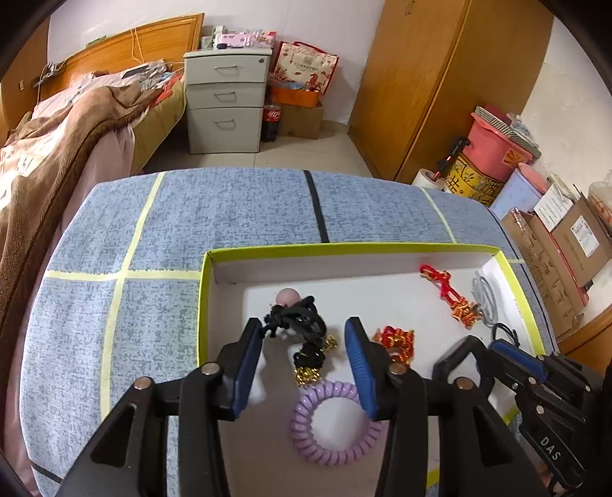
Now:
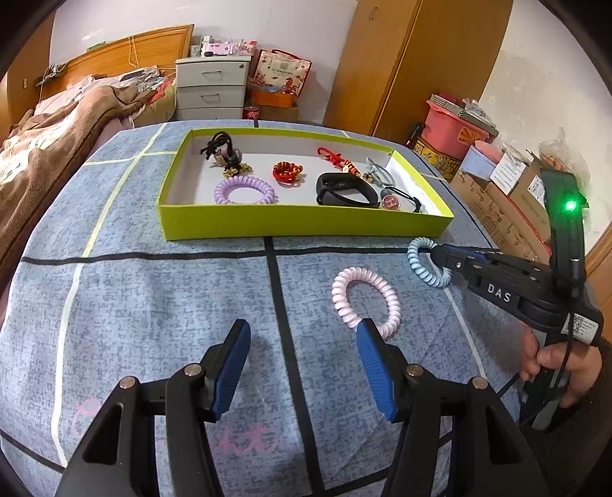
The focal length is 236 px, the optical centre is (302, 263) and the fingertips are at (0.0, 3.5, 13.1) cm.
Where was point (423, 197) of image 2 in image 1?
[519, 325]
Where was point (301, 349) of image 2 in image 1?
out of view
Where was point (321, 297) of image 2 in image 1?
out of view
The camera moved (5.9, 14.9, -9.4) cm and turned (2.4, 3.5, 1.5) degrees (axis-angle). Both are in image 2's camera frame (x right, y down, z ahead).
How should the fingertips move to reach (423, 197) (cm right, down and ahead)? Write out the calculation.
In image 1: (519, 325)
Lens distortion: too large to triangulate
Estimated depth ≈ 25.6 cm
Right of the camera ≈ 15.0 cm
Down from the camera ≈ -8.1 cm
Offset = (right, down, depth) - fingertips = (15.0, -8.1, 25.6) - (0.0, 3.5, 13.1) = (15.0, -11.6, 12.5) cm
Is that point where the fingertips would close? no
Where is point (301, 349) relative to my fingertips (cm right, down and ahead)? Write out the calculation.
In image 1: out of view, so can't triangulate
Estimated depth ≈ 13.1 cm
Right of the camera ≈ 0.0 cm
Down from the camera ≈ 5.0 cm
Offset = (right, down, depth) - fingertips = (0.0, 5.0, 13.1) - (0.0, 3.5, 13.1) = (0.0, 1.5, 0.0) cm
Is that point where the fingertips would close? maybe
